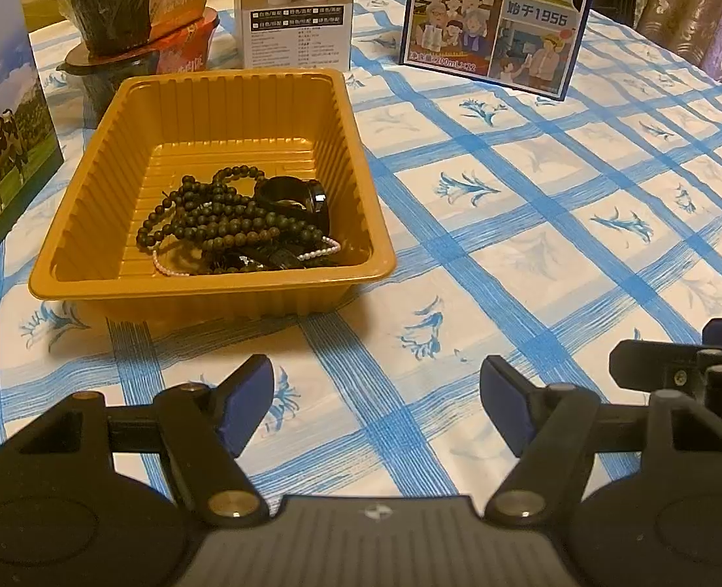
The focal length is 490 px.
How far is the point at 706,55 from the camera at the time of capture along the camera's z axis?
4.236 feet

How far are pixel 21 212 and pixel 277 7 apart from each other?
1.137 feet

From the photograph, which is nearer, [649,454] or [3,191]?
[649,454]

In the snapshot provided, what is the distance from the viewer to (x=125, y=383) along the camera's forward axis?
0.875 ft

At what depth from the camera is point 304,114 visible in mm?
439

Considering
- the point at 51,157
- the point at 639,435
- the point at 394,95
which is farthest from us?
the point at 394,95

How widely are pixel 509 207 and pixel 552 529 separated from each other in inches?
14.68

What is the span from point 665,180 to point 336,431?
0.445 m

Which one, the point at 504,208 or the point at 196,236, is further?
the point at 504,208

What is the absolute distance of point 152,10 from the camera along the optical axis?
39.5 centimetres

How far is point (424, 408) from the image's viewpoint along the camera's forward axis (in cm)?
27.1

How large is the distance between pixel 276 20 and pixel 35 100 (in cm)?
28.0

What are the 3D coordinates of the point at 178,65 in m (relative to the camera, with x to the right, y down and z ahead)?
(-0.204, -0.245, 0.465)

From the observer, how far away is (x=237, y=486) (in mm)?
67

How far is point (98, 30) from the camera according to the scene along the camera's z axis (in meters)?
0.382

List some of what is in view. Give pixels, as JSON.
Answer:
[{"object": "pale bead chain", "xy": [329, 250]}]

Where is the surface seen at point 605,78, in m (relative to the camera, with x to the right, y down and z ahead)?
(0.383, -0.329, 0.637)

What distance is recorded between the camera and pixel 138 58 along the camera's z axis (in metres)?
0.409
